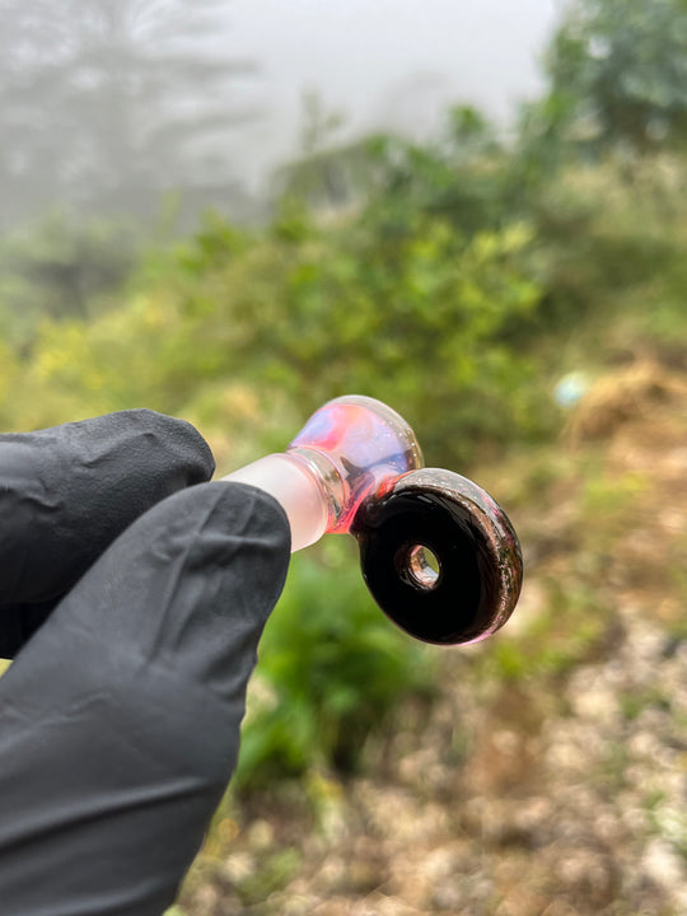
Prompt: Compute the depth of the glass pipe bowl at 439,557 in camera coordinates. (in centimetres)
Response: 13.3 cm

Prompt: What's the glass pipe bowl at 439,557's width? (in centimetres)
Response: 2.8 cm

